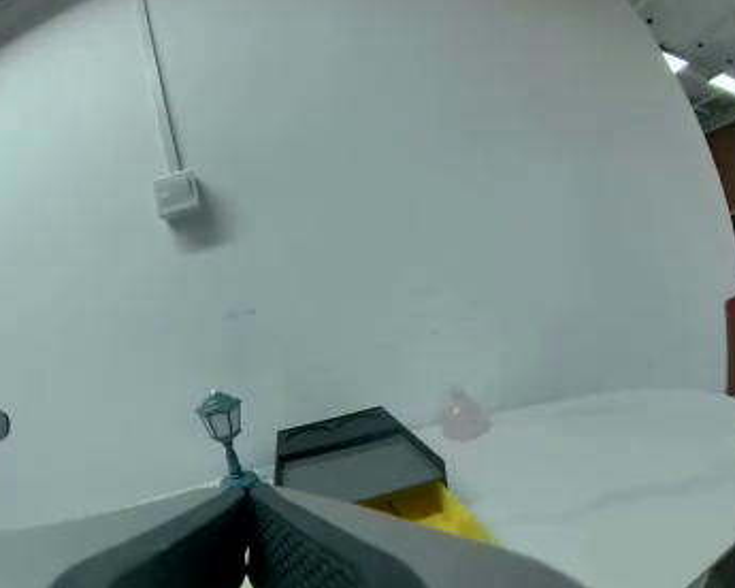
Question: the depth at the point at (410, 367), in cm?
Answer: 66.9 centimeters.

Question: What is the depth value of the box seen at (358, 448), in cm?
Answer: 47.1 centimeters.

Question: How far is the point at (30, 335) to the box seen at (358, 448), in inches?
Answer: 30.0 inches.

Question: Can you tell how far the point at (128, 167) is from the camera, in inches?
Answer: 22.2 inches.

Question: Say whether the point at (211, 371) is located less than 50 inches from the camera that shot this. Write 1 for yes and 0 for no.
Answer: 1

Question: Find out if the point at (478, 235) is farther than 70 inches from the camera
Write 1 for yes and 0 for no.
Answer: 0

